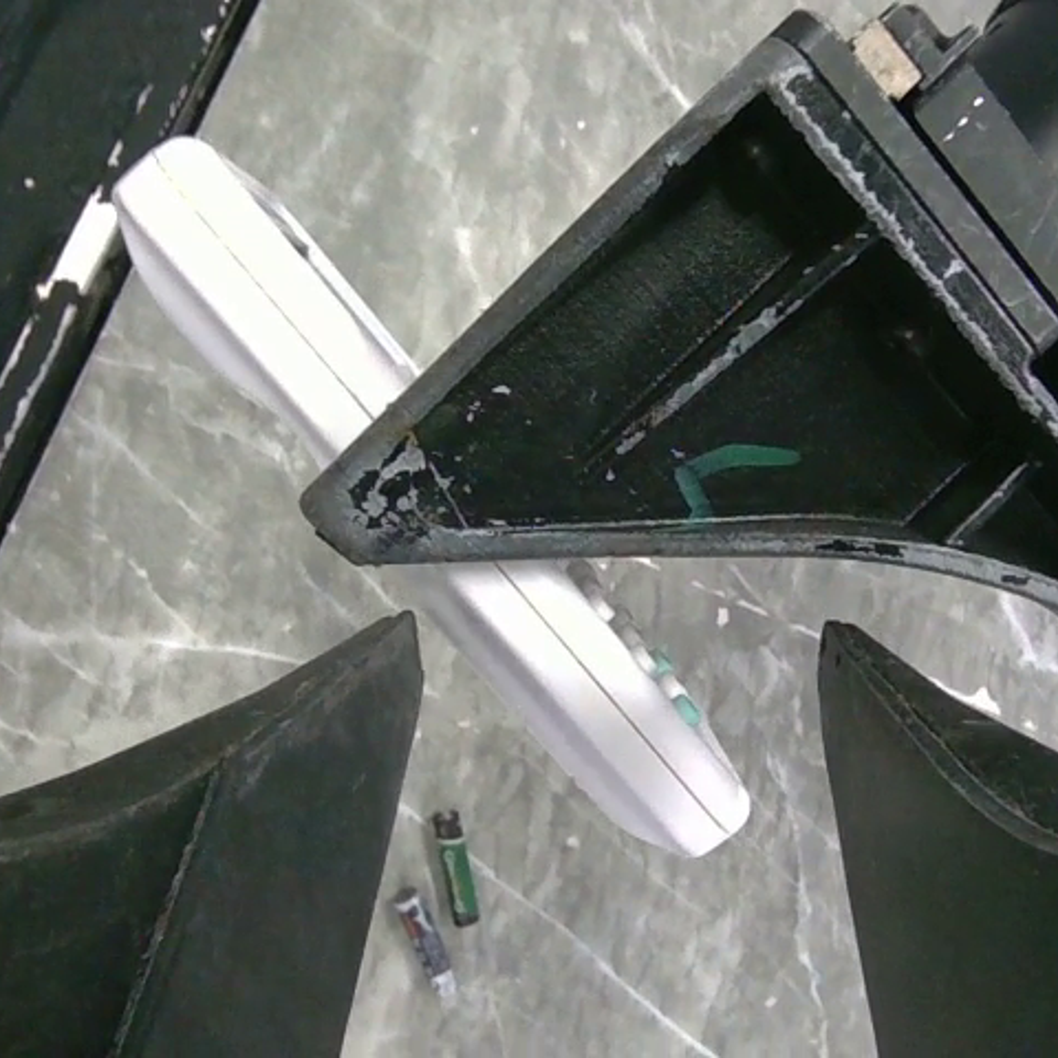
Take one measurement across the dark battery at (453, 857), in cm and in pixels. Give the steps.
True size ~ 4.4 cm
Opposite edges: (444, 811), (468, 923)
Apparent size = sqrt((468 - 444)**2 + (923 - 811)**2) = 115 px
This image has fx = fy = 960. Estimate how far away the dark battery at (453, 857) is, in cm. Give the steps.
Distance from the camera = focal length * true size / apparent size = 960 * 4.4 / 115 = 36.7 cm
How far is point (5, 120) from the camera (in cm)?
28.8
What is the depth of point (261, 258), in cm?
12.4
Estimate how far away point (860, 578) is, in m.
0.444
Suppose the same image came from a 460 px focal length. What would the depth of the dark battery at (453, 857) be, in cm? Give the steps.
Distance from the camera = focal length * true size / apparent size = 460 * 4.4 / 115 = 17.6 cm
